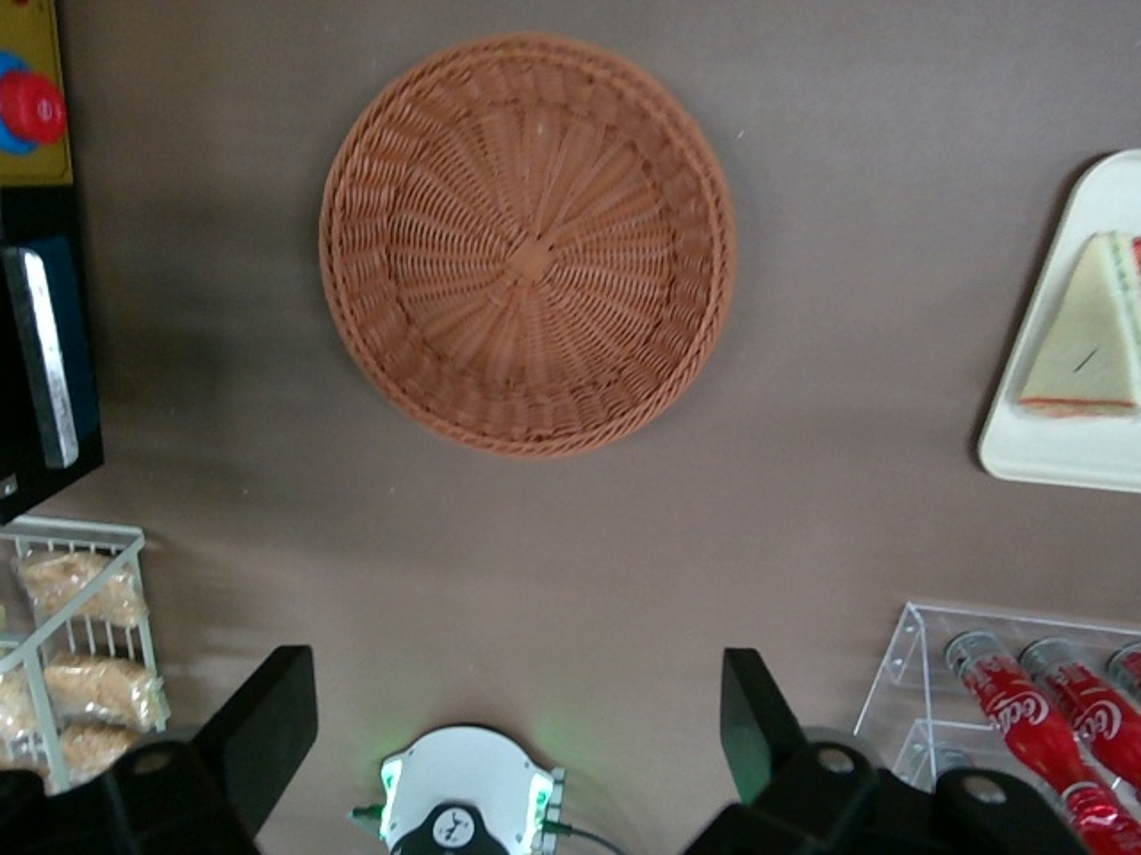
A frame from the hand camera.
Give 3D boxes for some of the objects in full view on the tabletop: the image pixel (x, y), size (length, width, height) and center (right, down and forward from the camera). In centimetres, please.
round wicker basket: [528, 241]; [28.4, 28.1, 5.7]; [-3.4, -12.3, 51.3] cm

